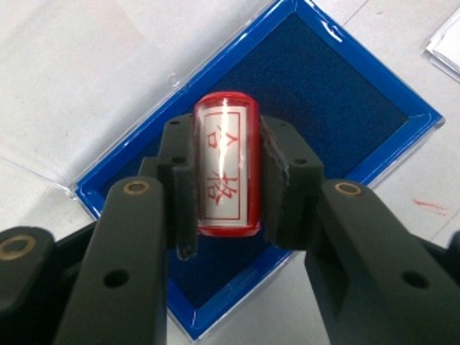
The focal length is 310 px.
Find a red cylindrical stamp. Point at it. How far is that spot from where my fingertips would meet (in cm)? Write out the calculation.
Where the fingertips would meet: at (217, 159), depth ≈ 10.8 cm
Red cylindrical stamp: at (226, 111), depth ≈ 10.1 cm
Ahead = object depth − fingertip depth = 10.1 − 10.8 = -0.7 cm
Right of the fingertips ≈ 0.2 cm
Down from the fingertips ≈ -1.5 cm
Straight-line distance = √(ahead² + right² + down²) = √((-0.7)² + 0.2² + (-1.5)²) = 1.7 cm
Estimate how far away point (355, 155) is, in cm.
12.6
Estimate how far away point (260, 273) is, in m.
0.12
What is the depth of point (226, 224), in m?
0.10
